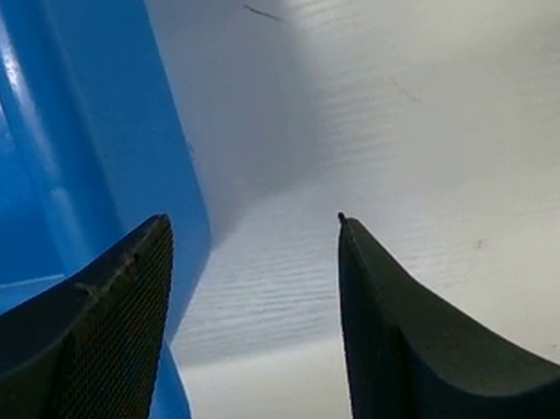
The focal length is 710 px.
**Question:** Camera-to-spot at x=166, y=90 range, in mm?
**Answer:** Approximately 296 mm.

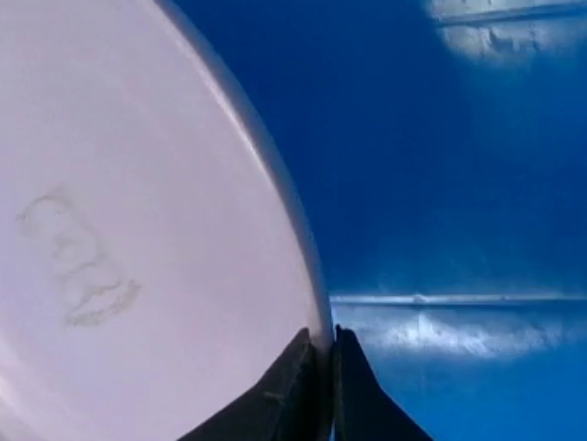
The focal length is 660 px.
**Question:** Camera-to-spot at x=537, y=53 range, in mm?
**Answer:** Approximately 212 mm.

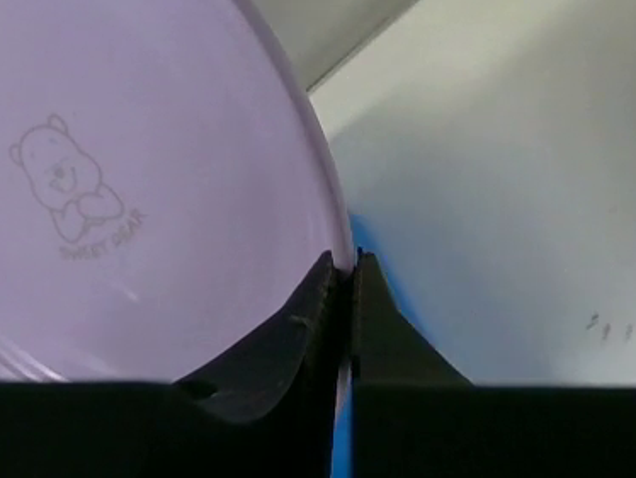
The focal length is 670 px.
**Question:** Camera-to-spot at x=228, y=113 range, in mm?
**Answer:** Approximately 161 mm.

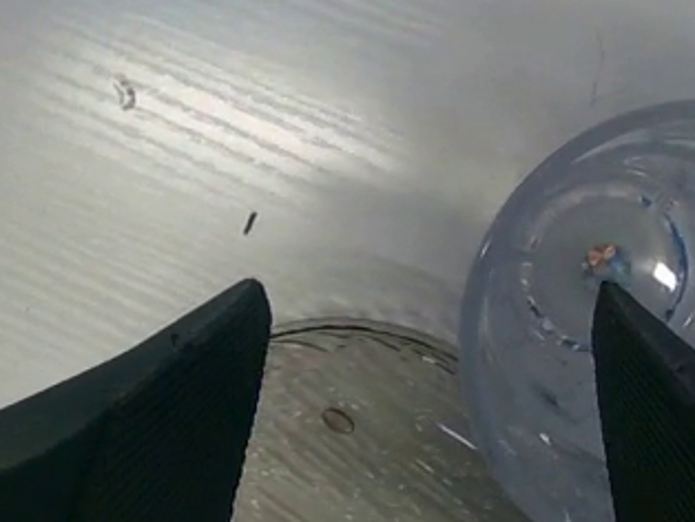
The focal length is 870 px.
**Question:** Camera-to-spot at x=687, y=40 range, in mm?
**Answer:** Approximately 216 mm.

